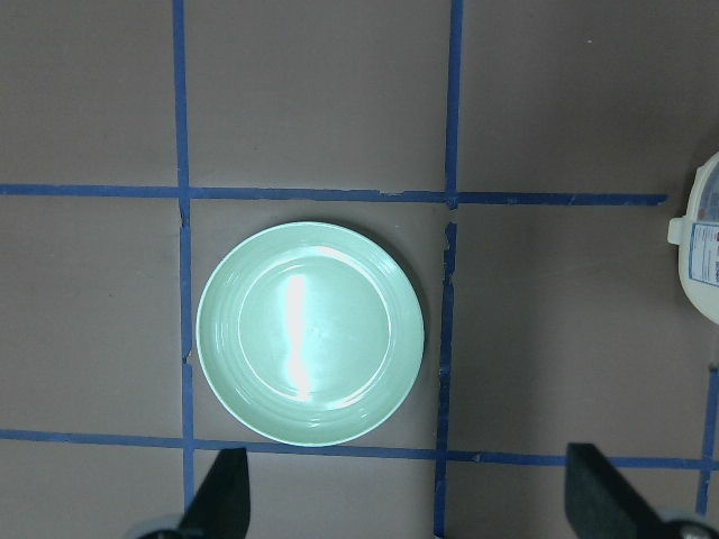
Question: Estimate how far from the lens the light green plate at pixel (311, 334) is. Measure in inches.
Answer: 19.2

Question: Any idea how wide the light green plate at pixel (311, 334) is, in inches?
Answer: 8.2

